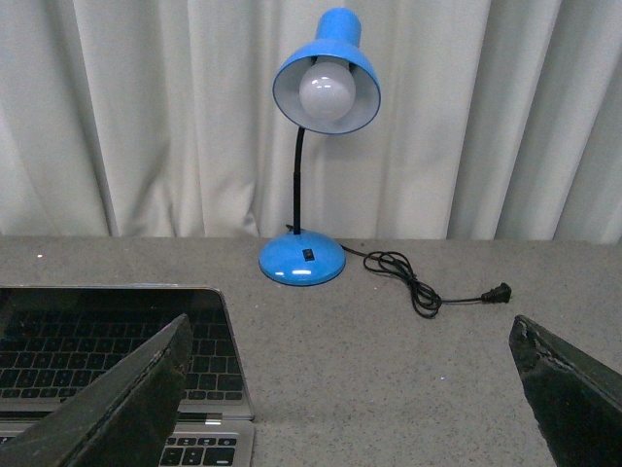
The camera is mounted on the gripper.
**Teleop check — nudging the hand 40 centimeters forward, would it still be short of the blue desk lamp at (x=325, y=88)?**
No.

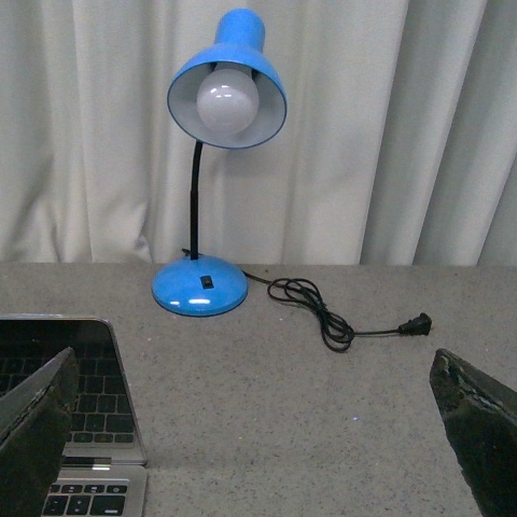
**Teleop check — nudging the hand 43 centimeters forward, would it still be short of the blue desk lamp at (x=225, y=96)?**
No.

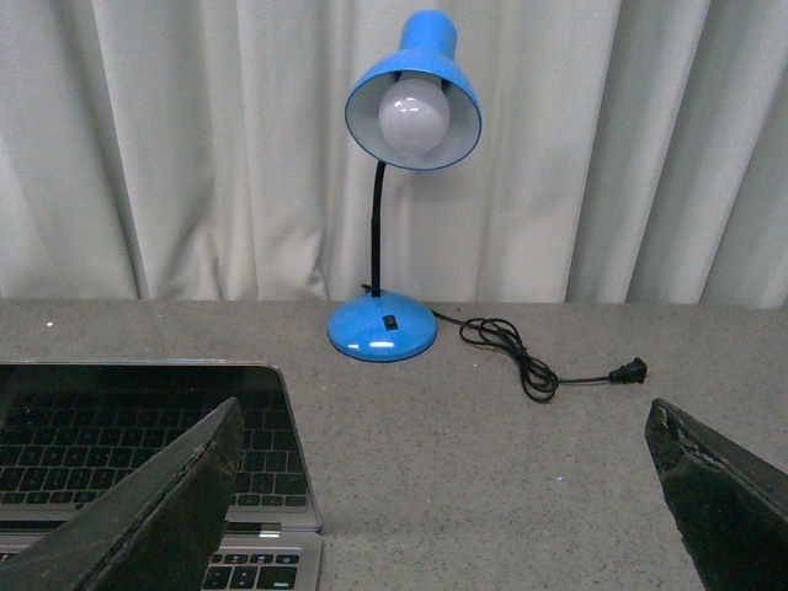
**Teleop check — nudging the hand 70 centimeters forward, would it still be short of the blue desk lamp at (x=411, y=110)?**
No.

